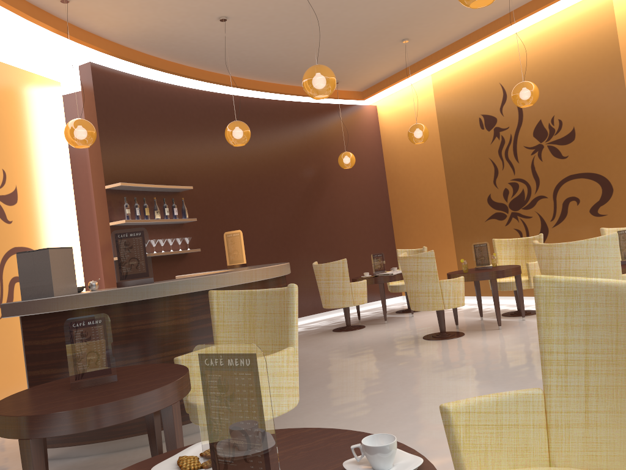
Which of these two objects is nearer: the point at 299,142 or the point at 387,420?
the point at 387,420

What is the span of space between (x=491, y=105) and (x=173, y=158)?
4.77 m

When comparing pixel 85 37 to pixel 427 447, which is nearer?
pixel 427 447

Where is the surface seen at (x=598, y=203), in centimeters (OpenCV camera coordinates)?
(365, -40, 694)

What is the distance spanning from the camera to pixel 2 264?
5.89 metres

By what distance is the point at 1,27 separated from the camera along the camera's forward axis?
220 inches

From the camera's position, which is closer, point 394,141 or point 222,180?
point 222,180

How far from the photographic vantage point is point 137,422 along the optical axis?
369 cm

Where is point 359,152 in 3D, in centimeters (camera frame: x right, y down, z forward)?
(88, -155, 1016)

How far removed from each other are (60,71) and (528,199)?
6.59 m

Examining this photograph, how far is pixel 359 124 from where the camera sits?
402 inches

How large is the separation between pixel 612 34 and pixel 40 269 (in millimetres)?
6755

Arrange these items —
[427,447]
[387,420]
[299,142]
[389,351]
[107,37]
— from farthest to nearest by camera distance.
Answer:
[299,142], [107,37], [389,351], [387,420], [427,447]

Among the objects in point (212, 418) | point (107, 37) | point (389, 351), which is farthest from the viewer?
point (107, 37)

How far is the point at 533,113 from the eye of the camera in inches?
299

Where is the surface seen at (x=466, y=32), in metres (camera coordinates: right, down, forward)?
(2.21, -2.91, 7.80)

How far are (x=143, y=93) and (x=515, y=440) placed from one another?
684 centimetres

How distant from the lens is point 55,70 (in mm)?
6886

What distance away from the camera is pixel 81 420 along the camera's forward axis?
2161 mm

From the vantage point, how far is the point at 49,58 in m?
6.51

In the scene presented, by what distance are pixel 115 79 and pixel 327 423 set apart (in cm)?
527

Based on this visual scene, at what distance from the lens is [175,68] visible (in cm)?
747

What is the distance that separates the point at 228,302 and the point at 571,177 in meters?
5.61
